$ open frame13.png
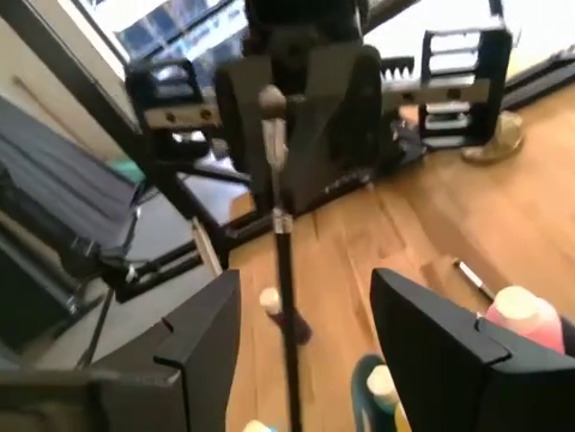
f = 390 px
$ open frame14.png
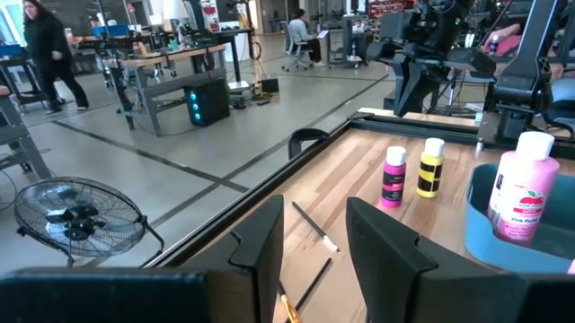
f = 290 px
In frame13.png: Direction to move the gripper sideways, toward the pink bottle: right.
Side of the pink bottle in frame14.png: right.
